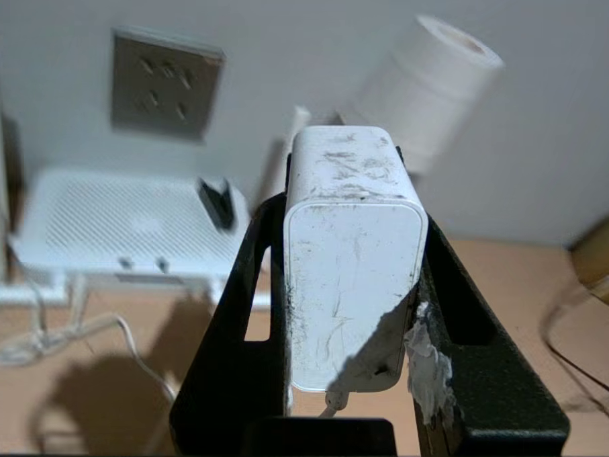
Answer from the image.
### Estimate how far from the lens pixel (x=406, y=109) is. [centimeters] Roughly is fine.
34

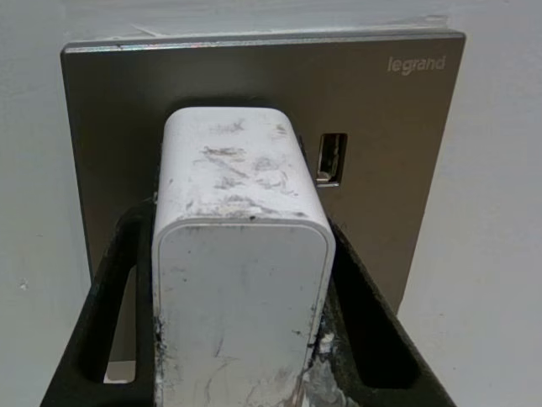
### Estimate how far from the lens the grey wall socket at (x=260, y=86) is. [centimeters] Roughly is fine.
12

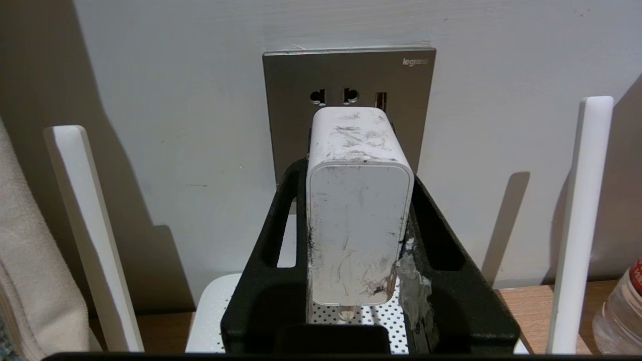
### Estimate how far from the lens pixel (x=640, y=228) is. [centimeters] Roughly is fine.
26

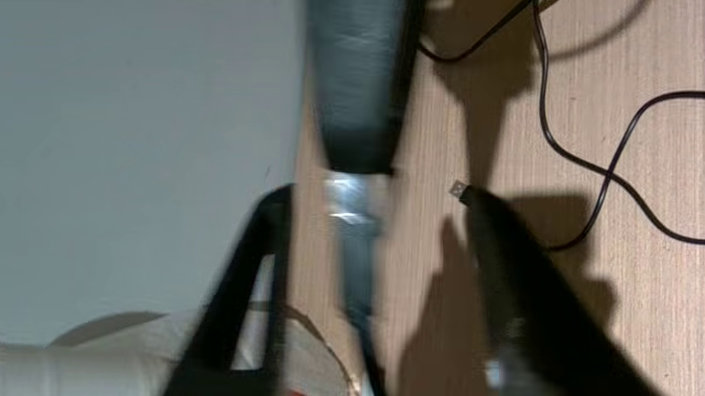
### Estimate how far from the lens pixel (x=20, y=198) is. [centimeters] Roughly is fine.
39

